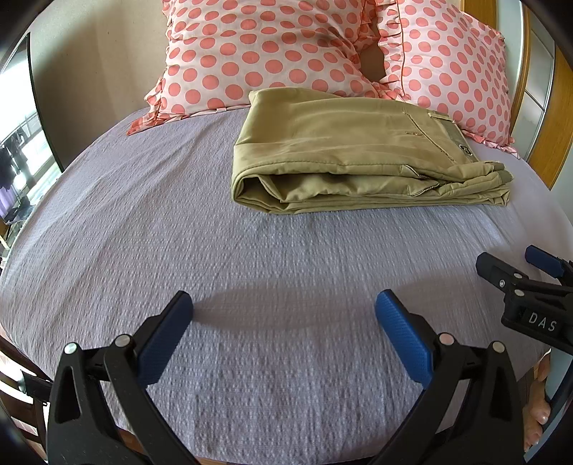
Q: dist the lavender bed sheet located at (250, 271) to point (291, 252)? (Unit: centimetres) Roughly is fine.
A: 3 centimeters
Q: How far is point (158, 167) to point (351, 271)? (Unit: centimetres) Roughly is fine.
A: 22 centimeters
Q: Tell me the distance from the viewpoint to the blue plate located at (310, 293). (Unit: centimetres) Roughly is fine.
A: Blue plate not found
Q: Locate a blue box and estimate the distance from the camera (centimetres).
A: Not in this picture
